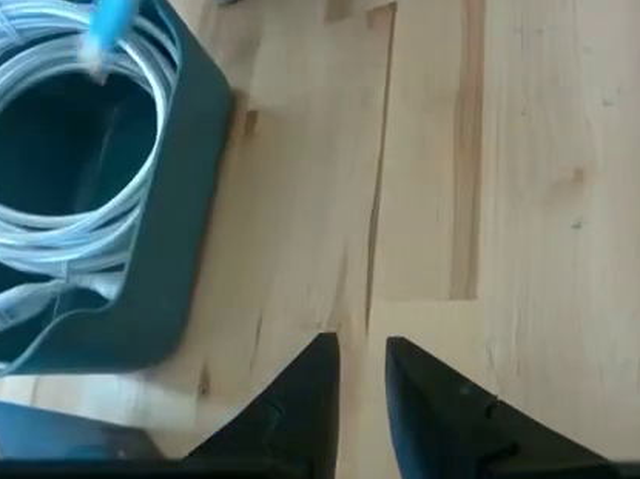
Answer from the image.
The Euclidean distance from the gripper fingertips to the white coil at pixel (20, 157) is 28 centimeters.
